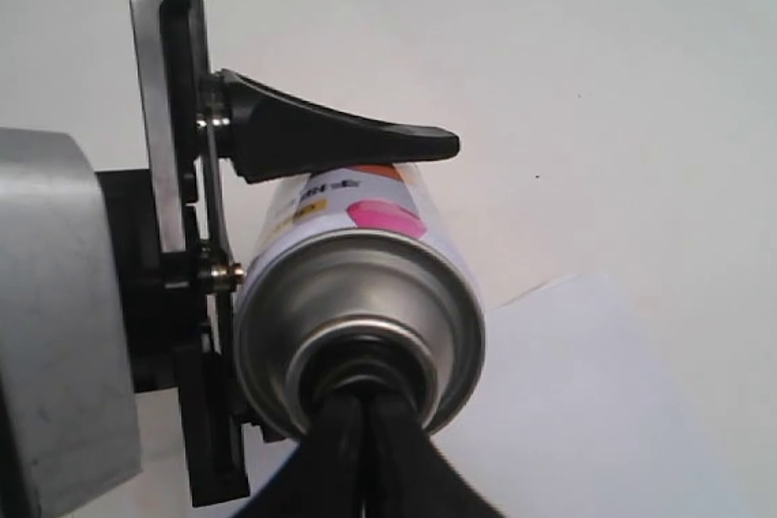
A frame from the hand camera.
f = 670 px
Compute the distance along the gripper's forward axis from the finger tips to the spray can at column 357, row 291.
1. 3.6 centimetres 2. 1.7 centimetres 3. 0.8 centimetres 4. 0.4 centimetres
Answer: 1
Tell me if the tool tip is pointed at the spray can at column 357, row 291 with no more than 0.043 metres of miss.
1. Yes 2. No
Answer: 1
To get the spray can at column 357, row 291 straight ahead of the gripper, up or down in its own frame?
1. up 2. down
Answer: 1
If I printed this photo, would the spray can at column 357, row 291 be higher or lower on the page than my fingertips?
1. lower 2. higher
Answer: 2
